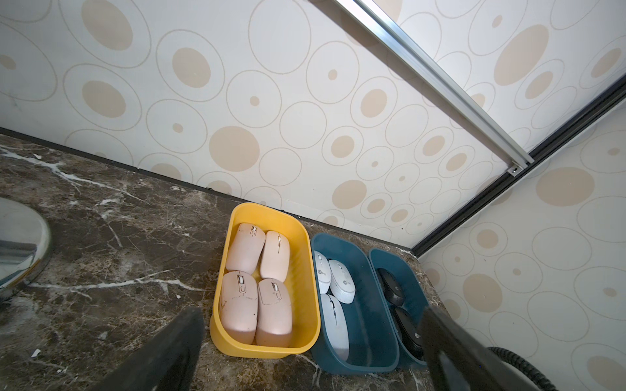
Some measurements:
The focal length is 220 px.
- Is the yellow box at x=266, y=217 leftward or rightward of the gripper?
- Left.
- how far do the fingers have to go forward to get to the white mouse at x=342, y=284
Roughly is fine.
- 11 in.
- How far should the hand move laterally to line up with the white mouse at x=342, y=284? Roughly is fine.
- 3 in to the right.
- What is the depth gap between the gripper fingertips and the yellow box, along the approach direction only? Roughly is fine.
- 13 in.
